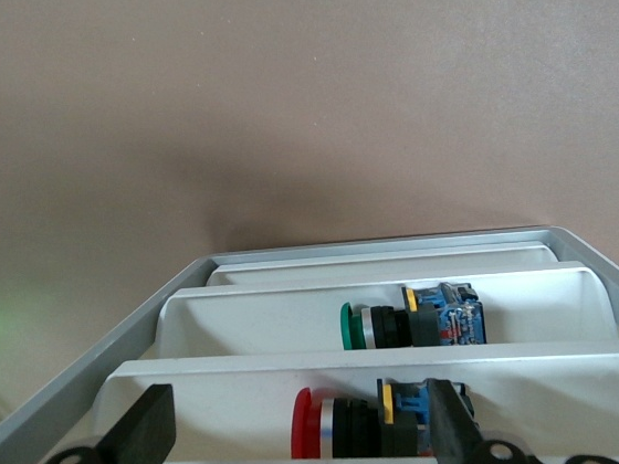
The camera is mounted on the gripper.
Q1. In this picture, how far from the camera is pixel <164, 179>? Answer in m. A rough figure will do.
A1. Roughly 0.36 m.

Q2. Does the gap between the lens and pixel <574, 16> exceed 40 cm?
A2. Nope.

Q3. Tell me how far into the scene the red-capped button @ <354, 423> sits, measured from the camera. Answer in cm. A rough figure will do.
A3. Roughly 17 cm.

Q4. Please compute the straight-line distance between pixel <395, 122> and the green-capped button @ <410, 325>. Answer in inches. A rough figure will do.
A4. Roughly 6 in.

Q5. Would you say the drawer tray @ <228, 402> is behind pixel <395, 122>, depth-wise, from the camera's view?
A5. Nope.

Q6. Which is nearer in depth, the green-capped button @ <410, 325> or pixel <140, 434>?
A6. Pixel <140, 434>.

